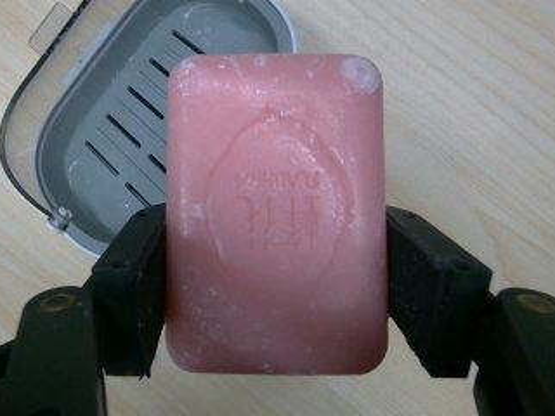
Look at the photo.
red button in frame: NO
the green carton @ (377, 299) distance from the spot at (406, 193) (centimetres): not in frame
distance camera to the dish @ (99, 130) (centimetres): 17.1
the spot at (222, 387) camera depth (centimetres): 20.7
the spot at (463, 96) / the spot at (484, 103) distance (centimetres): 1.1
